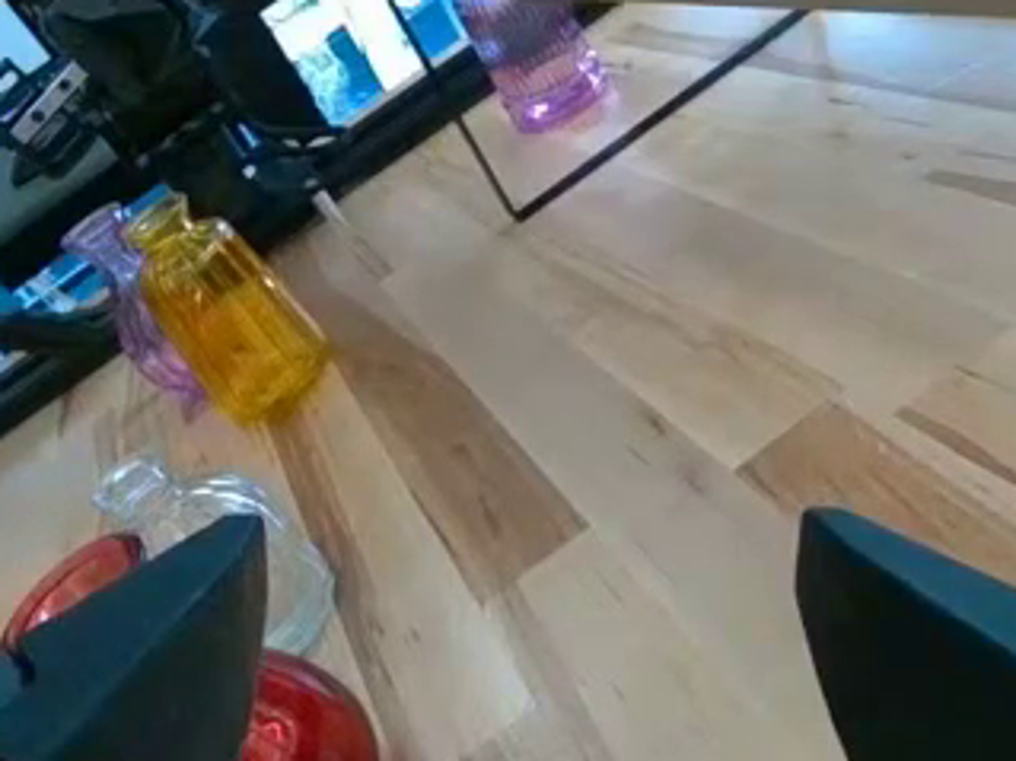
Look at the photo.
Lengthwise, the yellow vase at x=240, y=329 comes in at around 117 mm.
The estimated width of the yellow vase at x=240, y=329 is 57 mm.
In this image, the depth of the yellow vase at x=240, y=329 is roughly 505 mm.
